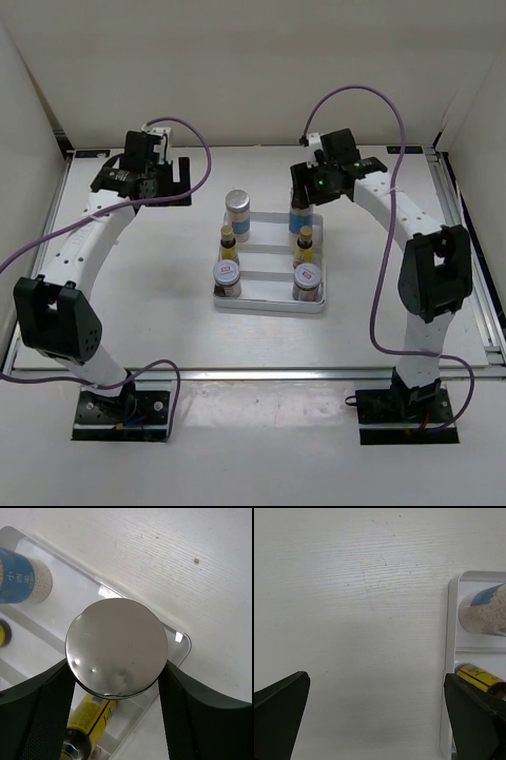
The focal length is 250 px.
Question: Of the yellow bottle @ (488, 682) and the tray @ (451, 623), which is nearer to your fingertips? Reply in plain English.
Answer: Between the yellow bottle @ (488, 682) and the tray @ (451, 623), the end effector is closest to the yellow bottle.

